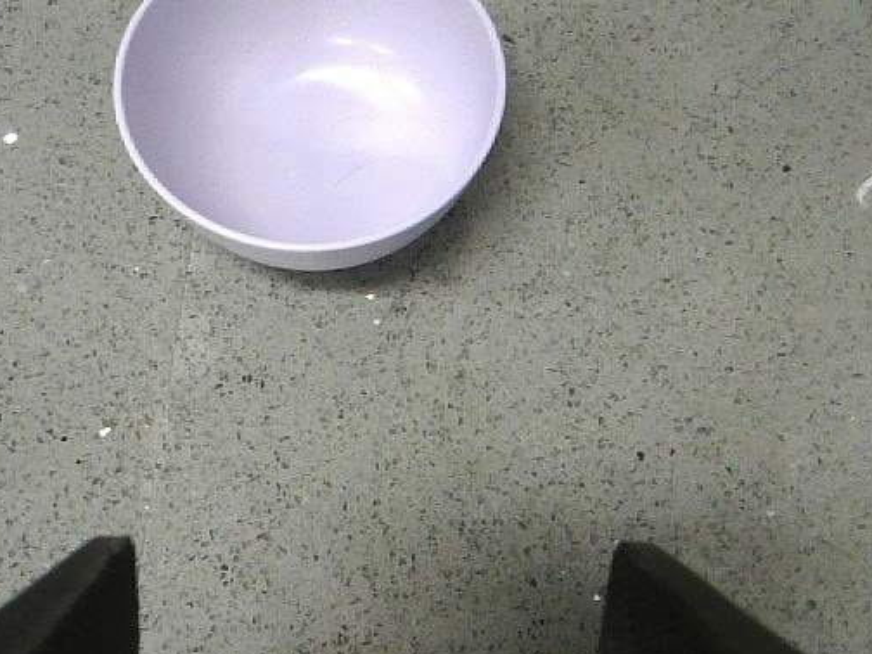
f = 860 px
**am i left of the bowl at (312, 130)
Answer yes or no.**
No

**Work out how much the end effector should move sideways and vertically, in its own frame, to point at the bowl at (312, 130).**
2.3 cm to the left; 4.4 cm up

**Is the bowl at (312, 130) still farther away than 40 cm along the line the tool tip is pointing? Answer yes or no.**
No

